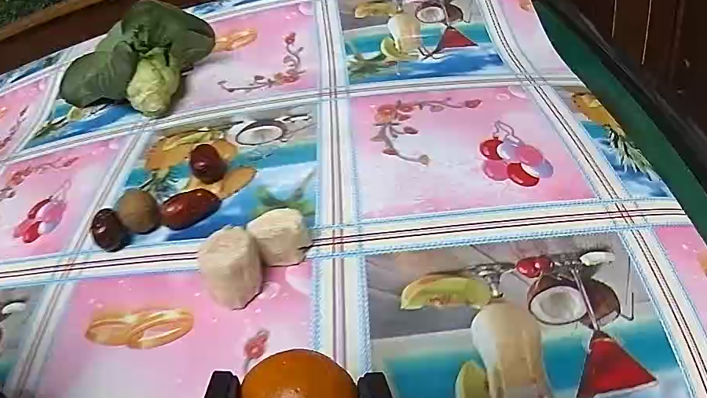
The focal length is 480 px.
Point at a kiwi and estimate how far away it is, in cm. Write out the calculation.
Position in the image: (137, 208)
Edges: (127, 189), (150, 232)
Span in the image = √((150 − 127)² + (232 − 189)²) = 49 px
Actual span ≈ 2.5 cm
Depth = focal length × actual span / span in the image = 480 × 2.5 / 49 = 24.5 cm
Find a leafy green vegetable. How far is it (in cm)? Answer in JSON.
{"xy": [126, 57], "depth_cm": 32.9}
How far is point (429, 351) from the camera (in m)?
0.171
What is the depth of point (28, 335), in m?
0.212
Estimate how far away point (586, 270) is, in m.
0.179
